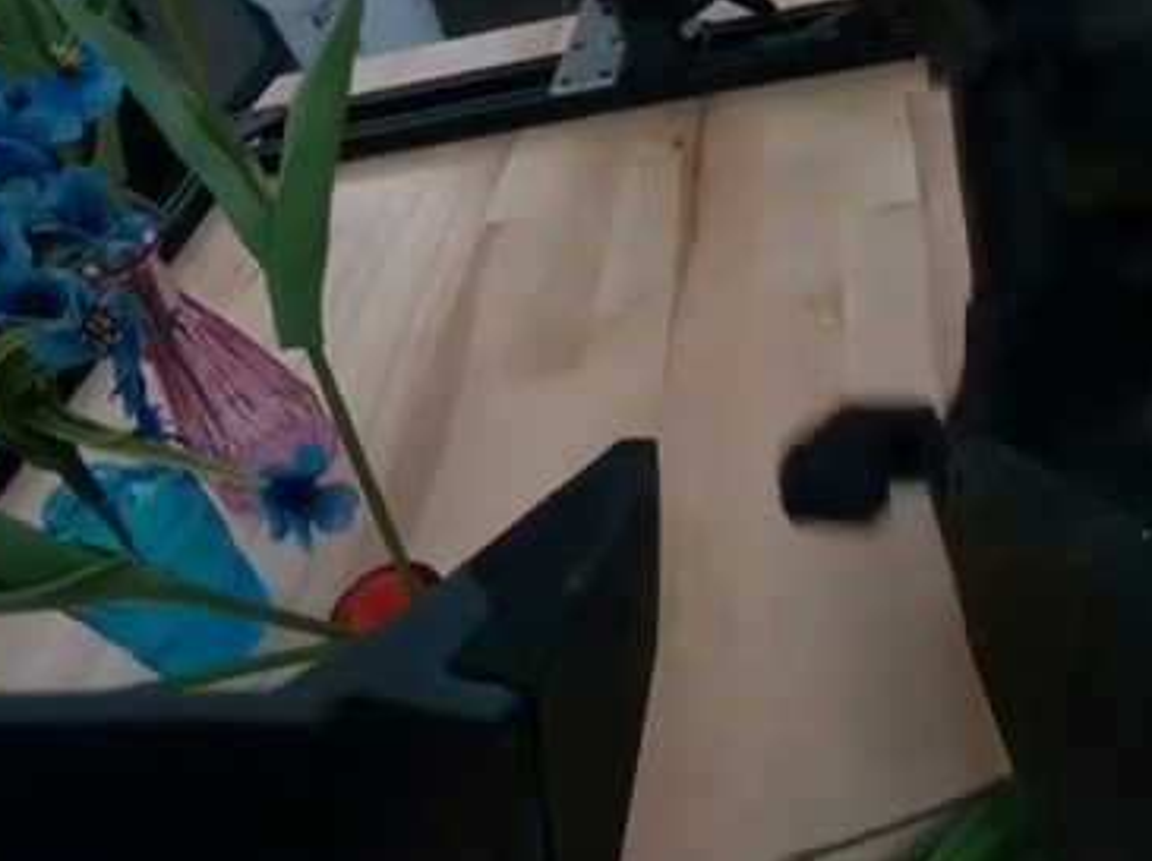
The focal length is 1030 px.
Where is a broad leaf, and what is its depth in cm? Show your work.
Pixel: (317, 118)
Edge pixels: (289, 348), (326, 32)
Size in pixels = sqrt((326 - 289)^2 + (348 - 32)^2) = 318 px
Physical size ≈ 8.5 cm
Distance from the camera = focal length * physical size / size in pixels = 1030 * 8.5 / 318 = 27.5 cm
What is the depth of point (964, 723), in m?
0.357
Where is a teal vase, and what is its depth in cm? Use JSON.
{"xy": [184, 638], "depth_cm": 42.8}
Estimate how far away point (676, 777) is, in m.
0.366
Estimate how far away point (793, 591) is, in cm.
41.3
